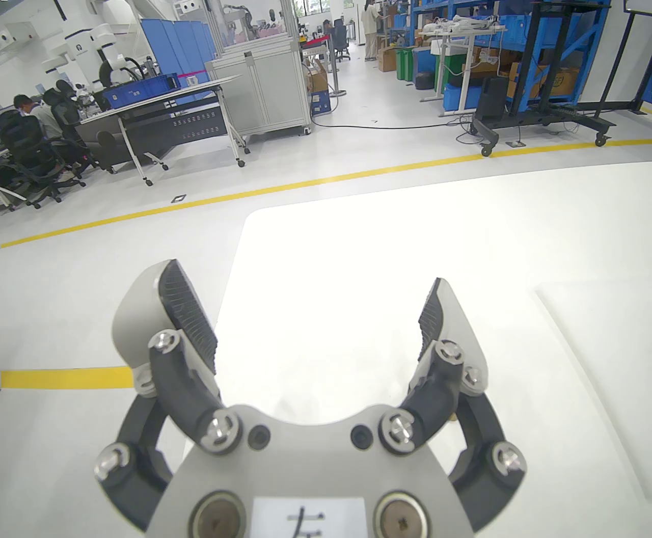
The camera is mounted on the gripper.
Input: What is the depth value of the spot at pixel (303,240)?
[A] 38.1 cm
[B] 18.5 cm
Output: A
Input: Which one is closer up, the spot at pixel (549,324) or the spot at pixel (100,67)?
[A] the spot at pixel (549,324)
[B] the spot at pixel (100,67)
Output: A
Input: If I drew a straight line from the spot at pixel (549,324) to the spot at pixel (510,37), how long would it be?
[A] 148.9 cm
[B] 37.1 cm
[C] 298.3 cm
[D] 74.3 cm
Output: C
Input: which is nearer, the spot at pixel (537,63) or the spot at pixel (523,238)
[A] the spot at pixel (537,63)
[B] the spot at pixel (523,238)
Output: B
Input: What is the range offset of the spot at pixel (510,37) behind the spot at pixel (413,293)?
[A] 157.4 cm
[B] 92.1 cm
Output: A
